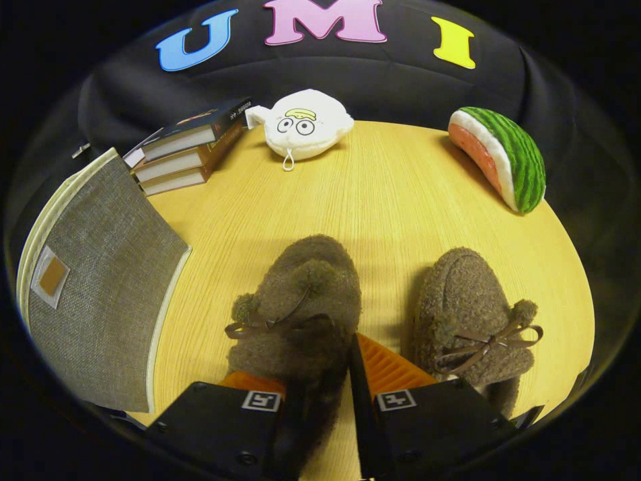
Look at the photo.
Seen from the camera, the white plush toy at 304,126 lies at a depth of 12 in.
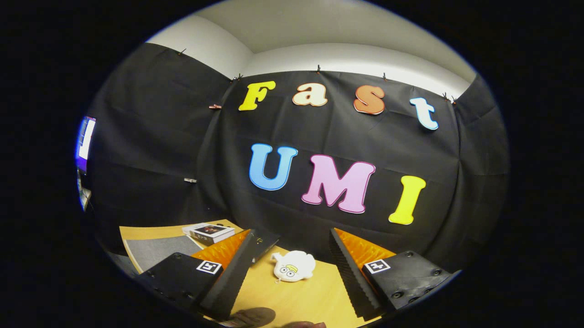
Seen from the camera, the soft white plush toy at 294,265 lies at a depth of 18 in.
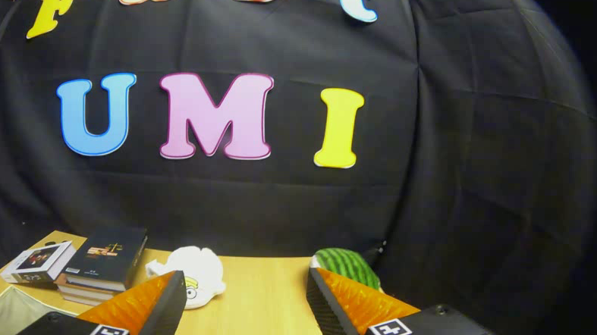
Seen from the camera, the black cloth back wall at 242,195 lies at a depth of 32 in.
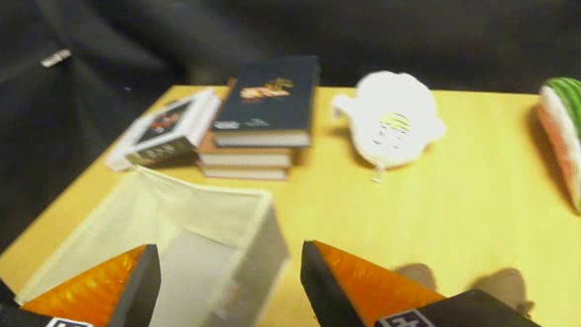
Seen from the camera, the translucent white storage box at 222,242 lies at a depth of 17 in.
